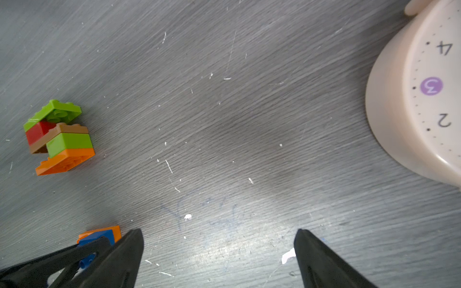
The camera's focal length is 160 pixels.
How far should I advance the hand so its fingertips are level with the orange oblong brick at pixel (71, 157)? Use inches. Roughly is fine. Close to 4 in.
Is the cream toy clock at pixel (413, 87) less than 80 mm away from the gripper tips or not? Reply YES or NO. NO
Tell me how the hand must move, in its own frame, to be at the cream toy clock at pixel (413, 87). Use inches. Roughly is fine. It's 4 in to the right, 3 in up and 1 in forward in the gripper's frame.
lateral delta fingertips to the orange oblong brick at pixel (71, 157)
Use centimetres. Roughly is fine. That's 19 cm to the left.
